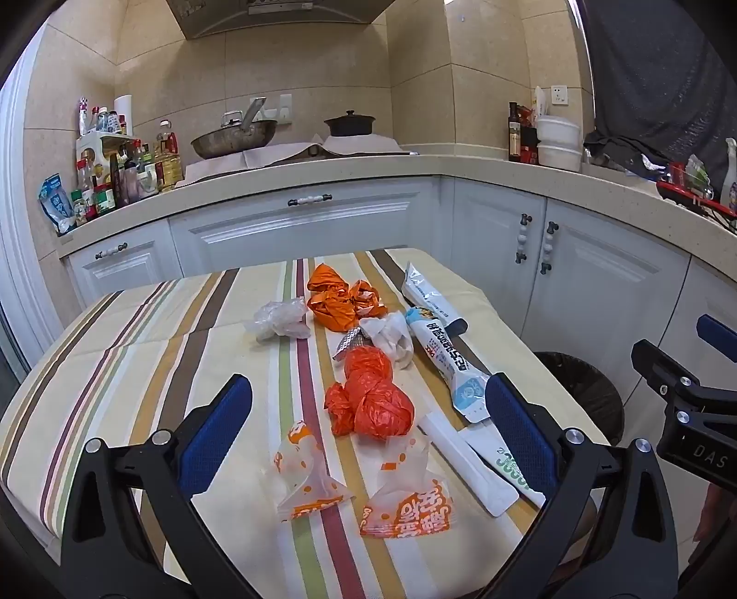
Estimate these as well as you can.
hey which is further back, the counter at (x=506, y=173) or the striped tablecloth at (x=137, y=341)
The more distant is the counter.
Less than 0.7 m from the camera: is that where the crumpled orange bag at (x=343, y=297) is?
Yep
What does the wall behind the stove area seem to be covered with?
It seems to be covered with beige ceramic or stone tiles.
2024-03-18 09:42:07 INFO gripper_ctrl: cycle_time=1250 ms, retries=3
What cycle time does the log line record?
1250 ms
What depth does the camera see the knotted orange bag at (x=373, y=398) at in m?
0.175 m or so.
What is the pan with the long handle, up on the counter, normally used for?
Frying or stir-frying food
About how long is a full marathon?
About 42.2 kilometres
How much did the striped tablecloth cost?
The photo doesn't show what it cost, so I can't tell.
